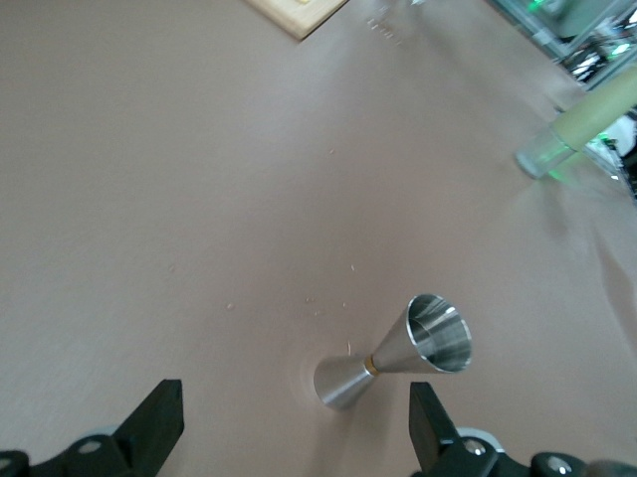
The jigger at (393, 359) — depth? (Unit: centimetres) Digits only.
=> 23.2
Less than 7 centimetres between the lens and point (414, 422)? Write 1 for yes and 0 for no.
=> 0
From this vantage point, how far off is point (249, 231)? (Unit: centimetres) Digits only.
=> 33.2
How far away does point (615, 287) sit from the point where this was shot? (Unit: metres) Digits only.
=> 0.666
